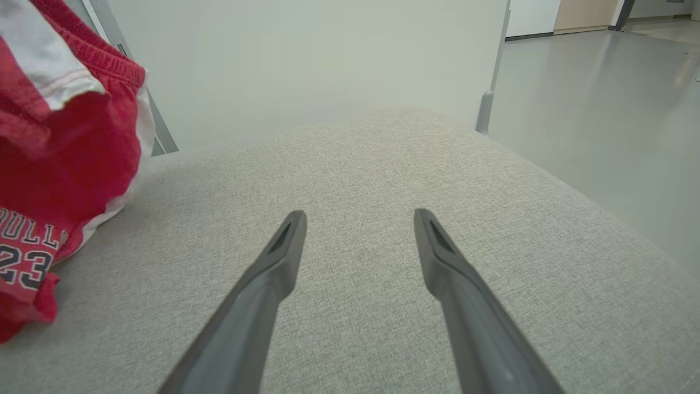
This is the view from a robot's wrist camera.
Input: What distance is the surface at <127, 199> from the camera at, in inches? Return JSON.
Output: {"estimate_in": 11.2}
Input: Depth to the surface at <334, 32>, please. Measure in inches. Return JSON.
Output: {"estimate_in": 25.7}
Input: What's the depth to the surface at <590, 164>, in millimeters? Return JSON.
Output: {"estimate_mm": 1025}
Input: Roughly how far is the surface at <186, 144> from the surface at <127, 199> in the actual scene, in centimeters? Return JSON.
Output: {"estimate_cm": 46.1}
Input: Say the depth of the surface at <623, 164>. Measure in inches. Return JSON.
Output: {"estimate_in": 38.7}
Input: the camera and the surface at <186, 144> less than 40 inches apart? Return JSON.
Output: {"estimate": true}
